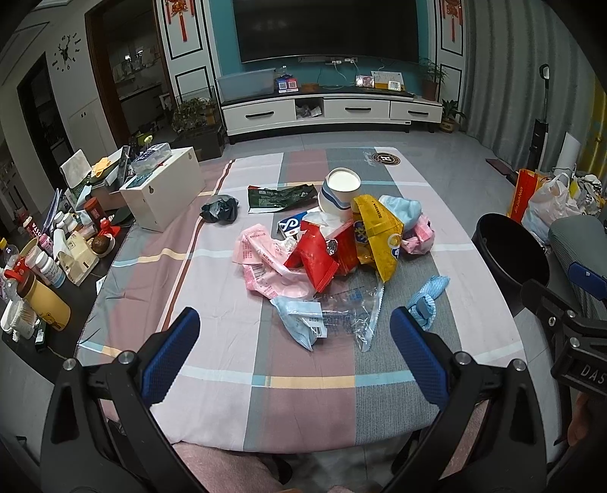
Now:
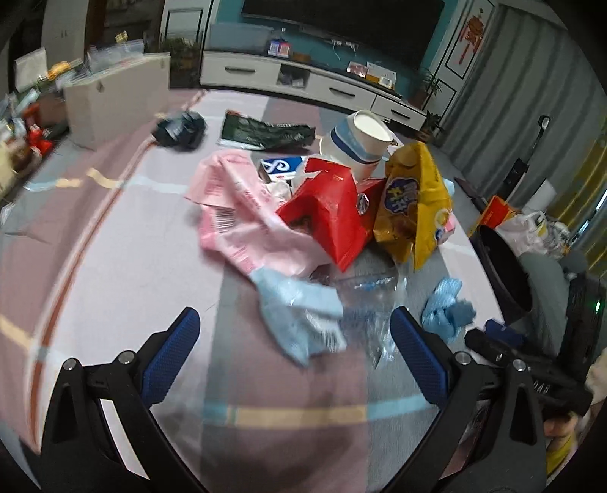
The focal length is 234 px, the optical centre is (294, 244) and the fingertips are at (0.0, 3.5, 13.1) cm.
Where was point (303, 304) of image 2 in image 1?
[297, 313]
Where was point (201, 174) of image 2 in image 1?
[238, 246]
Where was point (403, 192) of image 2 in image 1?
[363, 230]
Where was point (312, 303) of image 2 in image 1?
[302, 311]
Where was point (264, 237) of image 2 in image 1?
[280, 278]
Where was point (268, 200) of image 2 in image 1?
[281, 254]
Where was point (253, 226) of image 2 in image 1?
[272, 273]
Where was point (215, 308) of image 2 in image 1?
[258, 323]
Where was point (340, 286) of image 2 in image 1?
[335, 298]
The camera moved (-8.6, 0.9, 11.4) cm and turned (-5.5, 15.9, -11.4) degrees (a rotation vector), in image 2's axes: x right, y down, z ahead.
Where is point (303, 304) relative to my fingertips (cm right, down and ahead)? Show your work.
Match in image 1: (297, 313)
Lens distortion: small
Corrected for the turn = (297, 313) rotated by (5.5, -15.9, 11.4) degrees = (220, 284)
Shift in x = 220 − 303 = -83 px
Pixels from centre = 220 − 294 = -74 px
Depth = (focal length × move right − pixels from centre × move ahead) ÷ shift = (234 × (-8.6) − (-74) × 11.4) ÷ (-83) = (-2012.4 − (-843.6)) ÷ (-83) = -1168.8 ÷ (-83) = 14.1 cm
Right of the camera = (x − centre x) × depth ÷ focal length = (303 − 294) × 14.1 ÷ 234 = 0.5 cm
Down from the camera = (y − centre y) × depth ÷ focal length = (304 − 244) × 14.1 ÷ 234 = 3.6 cm
From the fingertips = (right, down, depth) − fingertips = (0.5, 3.6, 14.1) − (0.0, 3.5, 13.1) = (0.5, 0.1, 1.0) cm
If I closed now, would that point be between the fingertips? maybe
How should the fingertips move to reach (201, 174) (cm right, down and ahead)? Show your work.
Match in image 1: (238, 246)
Lens distortion: too large to triangulate
Depth by eye ≈ 18.8 cm
Right of the camera ≈ -8.2 cm
Down from the camera ≈ -6.1 cm
From the fingertips = (right, down, depth) − fingertips = (-8.2, -6.1, 18.8) − (0.0, 3.5, 13.1) = (-8.2, -9.6, 5.7) cm
If I closed now, would that point be between the fingertips? no
